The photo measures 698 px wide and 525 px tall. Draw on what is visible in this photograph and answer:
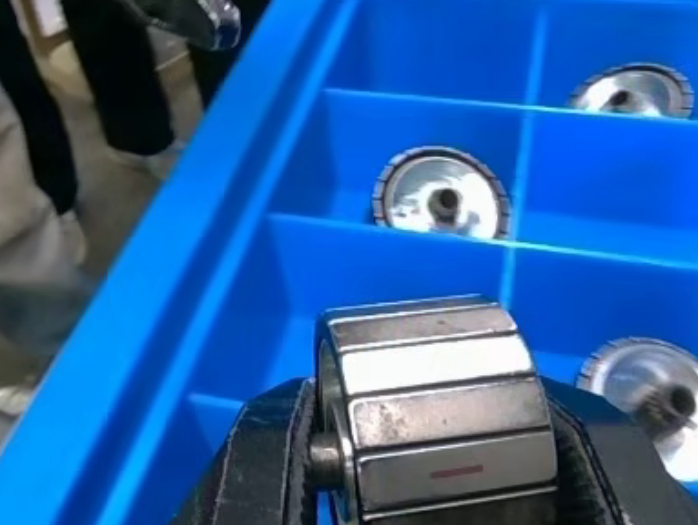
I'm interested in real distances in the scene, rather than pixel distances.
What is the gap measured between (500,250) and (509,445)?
3.03 inches

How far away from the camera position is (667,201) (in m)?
0.181

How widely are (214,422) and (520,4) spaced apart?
0.472 feet

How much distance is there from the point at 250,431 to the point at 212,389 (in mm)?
55

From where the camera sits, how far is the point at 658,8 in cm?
19.6

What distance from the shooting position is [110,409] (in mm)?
108

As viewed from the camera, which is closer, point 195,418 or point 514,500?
point 514,500

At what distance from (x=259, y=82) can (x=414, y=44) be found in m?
0.063

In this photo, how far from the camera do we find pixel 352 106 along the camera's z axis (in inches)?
7.32

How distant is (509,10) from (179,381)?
5.60 inches

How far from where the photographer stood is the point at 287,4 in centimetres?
19.3

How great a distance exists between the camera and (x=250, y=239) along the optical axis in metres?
0.148

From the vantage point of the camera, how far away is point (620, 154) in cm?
17.8

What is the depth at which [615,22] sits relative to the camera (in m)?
0.201

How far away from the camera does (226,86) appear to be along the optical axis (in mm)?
169

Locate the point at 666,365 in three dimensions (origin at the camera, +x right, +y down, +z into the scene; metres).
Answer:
(0.062, 0.020, 0.140)

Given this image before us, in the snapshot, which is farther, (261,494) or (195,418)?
(195,418)

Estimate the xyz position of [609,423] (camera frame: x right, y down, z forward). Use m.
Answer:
(0.029, 0.018, 0.079)

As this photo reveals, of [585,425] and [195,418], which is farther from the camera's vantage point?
[195,418]

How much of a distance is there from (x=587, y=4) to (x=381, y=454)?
0.164 m

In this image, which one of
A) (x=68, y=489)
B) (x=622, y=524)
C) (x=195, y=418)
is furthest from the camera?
(x=195, y=418)

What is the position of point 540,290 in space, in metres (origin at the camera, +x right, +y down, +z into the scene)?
(0.041, 0.006, 0.154)

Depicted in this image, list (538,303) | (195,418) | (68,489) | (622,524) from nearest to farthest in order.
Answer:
(622,524) → (68,489) → (195,418) → (538,303)
